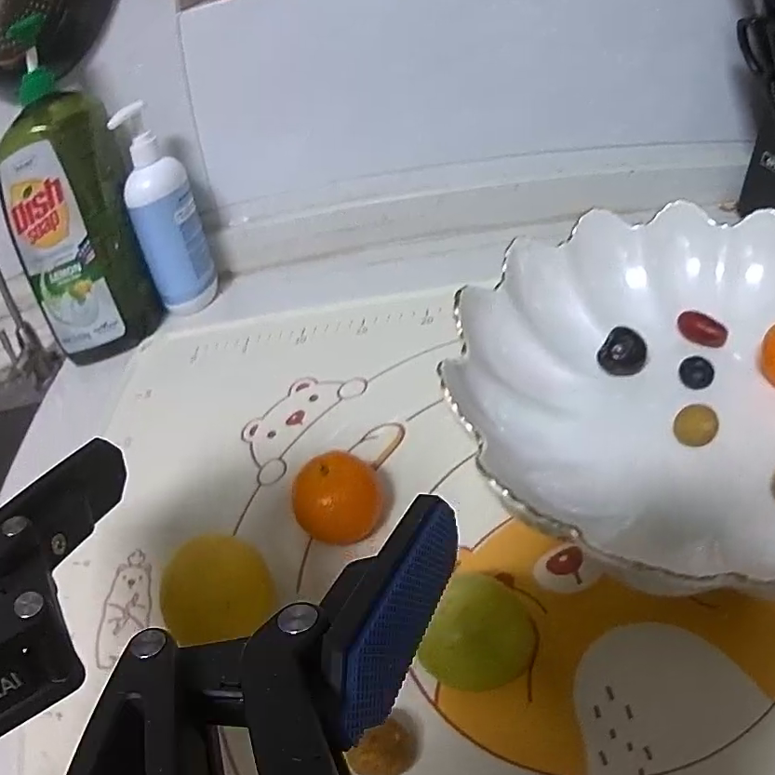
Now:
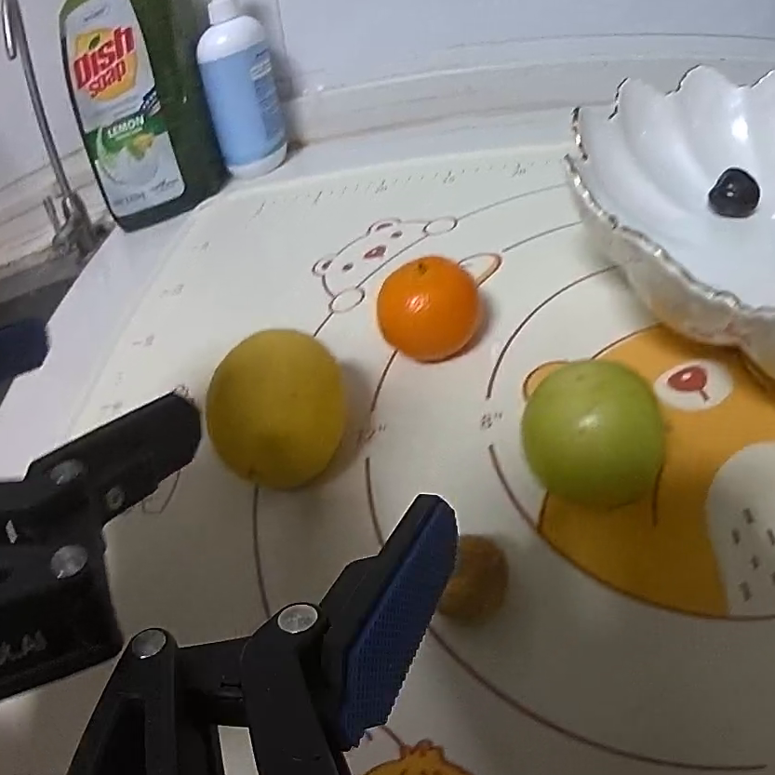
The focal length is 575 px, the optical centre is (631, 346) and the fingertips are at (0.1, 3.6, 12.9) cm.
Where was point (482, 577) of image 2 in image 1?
[385, 752]
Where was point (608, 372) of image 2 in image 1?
[479, 581]
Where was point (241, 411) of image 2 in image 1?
[184, 620]
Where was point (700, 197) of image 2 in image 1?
[590, 356]
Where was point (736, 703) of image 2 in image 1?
out of view
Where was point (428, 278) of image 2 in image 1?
[331, 479]
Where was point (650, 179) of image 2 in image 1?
[541, 342]
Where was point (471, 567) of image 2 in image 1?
[379, 742]
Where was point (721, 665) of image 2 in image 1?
out of view
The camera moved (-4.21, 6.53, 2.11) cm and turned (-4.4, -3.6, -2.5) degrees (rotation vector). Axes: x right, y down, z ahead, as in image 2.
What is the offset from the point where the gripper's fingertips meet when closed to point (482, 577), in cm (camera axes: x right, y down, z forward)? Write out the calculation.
Same point in image 1: (385, 752)
Lens distortion: too large to triangulate
Estimated depth ~ 15.1 cm
Right of the camera ~ -4.2 cm
Down from the camera ~ 6.6 cm
From the fingertips = (right, down, depth) - fingertips = (-4.2, 6.6, 15.1) - (0.1, 3.6, 12.9) = (-4.3, 3.0, 2.2) cm
Between the fingers? no
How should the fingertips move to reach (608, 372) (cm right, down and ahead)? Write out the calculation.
Same point in image 1: (479, 581)
Lens distortion: too large to triangulate
Estimated depth ~ 18.1 cm
Right of the camera = (x - centre x) * depth / focal length = (608 - 631) * 18.1 / 575 = -0.7 cm
Down from the camera = (y - centre y) * depth / focal length = (372 - 346) * 18.1 / 575 = 0.8 cm
From the fingertips = (right, down, depth) - fingertips = (-0.7, 0.8, 18.1) - (0.1, 3.6, 12.9) = (-0.8, -2.8, 5.2) cm
Between the fingers? no
